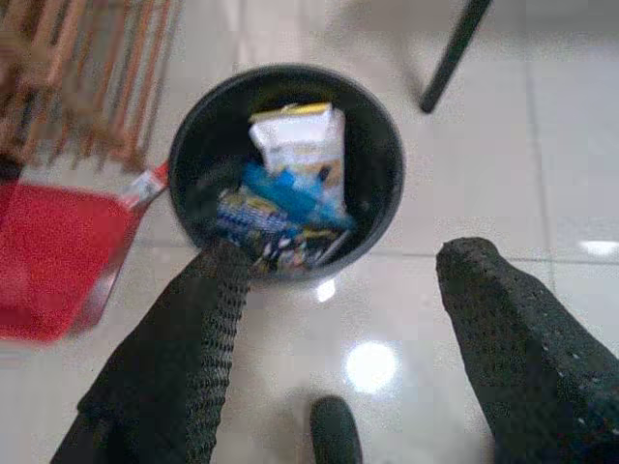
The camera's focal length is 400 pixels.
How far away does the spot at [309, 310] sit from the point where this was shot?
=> 65.2 cm from the camera.
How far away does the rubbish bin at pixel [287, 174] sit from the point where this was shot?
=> 53.6 cm from the camera.
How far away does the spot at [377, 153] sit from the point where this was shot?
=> 50.5 cm from the camera.
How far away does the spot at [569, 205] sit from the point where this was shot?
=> 68.3 cm from the camera.
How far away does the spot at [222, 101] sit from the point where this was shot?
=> 47.1 cm from the camera.
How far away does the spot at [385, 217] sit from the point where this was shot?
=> 44.5 cm from the camera.
